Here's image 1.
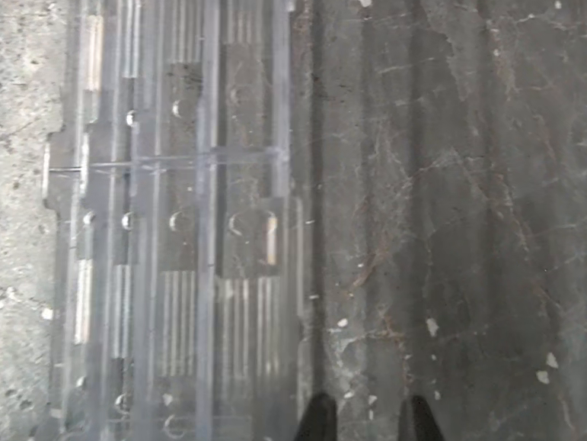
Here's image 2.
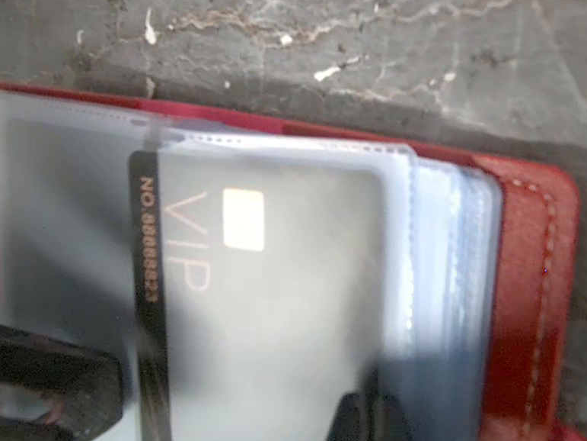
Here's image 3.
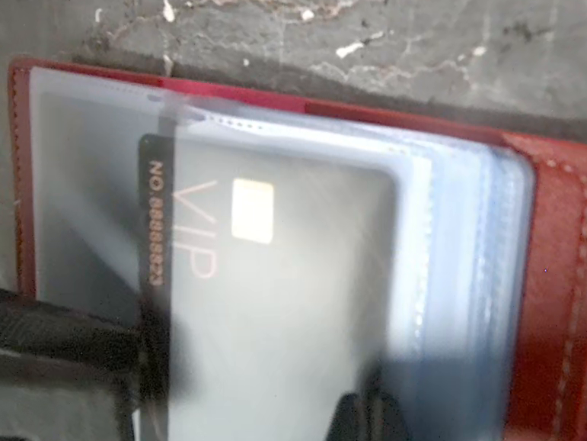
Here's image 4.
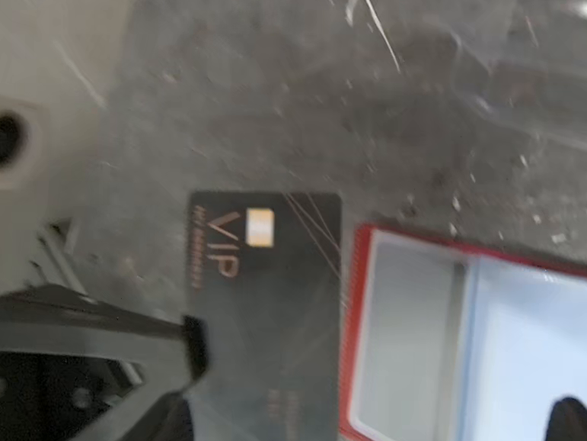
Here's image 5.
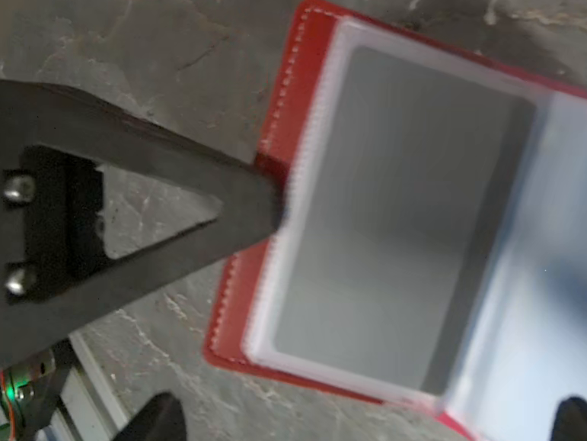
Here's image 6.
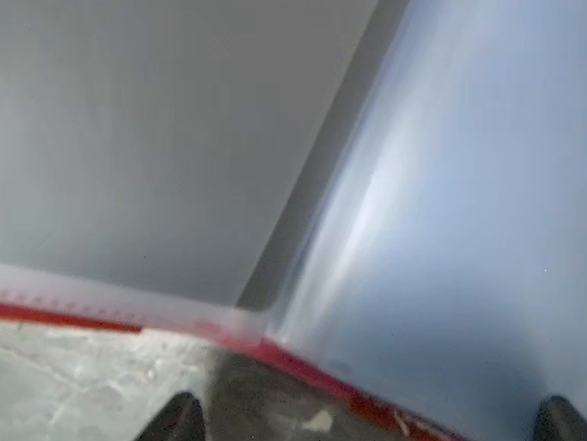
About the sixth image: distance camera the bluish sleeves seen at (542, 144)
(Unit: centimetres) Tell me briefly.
It's 8.5 cm away.
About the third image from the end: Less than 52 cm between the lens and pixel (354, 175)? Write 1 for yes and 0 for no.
1
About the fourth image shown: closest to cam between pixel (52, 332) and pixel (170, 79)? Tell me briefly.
It looks like pixel (52, 332) is nearer.
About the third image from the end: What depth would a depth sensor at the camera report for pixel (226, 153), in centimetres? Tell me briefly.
That's 41.1 cm.
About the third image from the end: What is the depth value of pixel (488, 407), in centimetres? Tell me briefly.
It's about 22.8 cm away.
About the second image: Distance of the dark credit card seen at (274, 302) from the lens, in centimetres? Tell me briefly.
I'd say 10.7 cm.
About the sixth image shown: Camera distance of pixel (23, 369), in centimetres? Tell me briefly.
Pixel (23, 369) sits about 11.8 cm away.
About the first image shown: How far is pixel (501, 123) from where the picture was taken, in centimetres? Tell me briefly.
About 21.8 cm from the camera.
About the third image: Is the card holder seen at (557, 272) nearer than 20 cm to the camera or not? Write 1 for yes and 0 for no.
1
